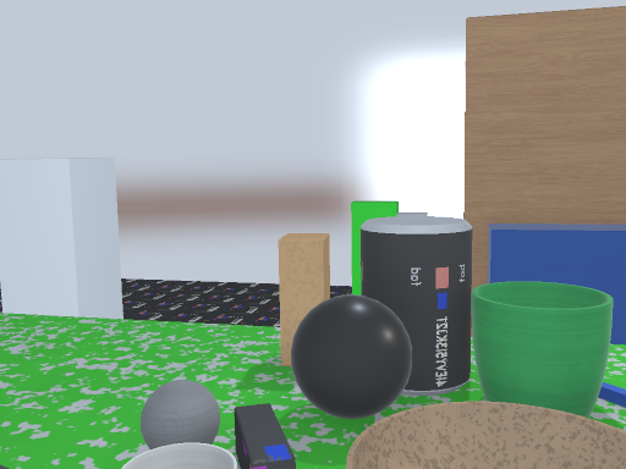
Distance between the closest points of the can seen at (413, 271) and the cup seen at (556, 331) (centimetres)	0.6 centimeters
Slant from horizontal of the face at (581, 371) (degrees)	83 degrees
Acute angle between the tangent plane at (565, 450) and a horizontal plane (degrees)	59 degrees
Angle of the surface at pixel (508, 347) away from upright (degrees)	4 degrees
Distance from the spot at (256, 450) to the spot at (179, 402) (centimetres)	5.1 centimeters
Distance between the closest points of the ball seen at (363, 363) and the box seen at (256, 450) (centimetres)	2.7 centimeters
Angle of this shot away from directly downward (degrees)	83 degrees
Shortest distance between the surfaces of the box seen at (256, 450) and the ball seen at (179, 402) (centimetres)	0.7 centimeters
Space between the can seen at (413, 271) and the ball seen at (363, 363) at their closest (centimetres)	0.3 centimeters
